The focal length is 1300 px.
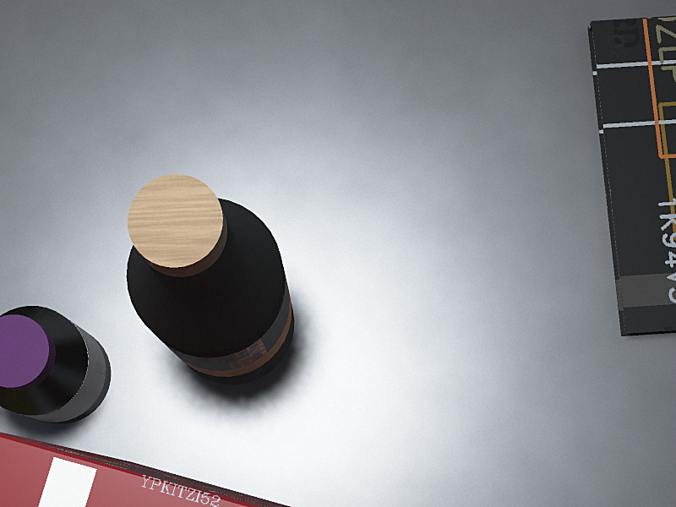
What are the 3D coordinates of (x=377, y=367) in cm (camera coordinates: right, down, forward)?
(1.9, 5.5, 63.1)

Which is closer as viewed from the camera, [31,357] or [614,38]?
[31,357]

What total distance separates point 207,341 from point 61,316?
0.344ft

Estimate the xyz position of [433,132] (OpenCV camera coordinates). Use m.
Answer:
(0.048, -0.061, 0.654)

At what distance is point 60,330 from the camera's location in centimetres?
55.5

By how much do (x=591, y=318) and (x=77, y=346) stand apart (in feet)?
0.812

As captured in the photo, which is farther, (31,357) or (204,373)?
(204,373)

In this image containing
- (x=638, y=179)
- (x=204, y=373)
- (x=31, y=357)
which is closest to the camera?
(x=31, y=357)

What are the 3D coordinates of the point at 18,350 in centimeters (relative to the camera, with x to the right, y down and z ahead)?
(-13.1, 4.0, 53.2)

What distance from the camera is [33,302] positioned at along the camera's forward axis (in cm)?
63.7

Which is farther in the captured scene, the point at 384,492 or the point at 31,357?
the point at 384,492

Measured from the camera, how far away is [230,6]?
667mm

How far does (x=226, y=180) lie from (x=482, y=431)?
0.578ft

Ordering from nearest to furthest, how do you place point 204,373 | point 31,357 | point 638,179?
point 31,357, point 204,373, point 638,179

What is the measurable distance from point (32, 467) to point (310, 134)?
1.114ft

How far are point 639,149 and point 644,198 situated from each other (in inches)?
0.99

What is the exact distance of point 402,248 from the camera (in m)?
0.643

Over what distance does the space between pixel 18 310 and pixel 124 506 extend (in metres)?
0.241

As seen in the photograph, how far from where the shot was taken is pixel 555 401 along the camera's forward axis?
628 millimetres

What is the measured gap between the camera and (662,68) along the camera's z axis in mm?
649

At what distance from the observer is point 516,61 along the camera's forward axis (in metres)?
0.661

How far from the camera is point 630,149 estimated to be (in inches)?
25.23

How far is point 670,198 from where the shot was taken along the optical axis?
0.636m
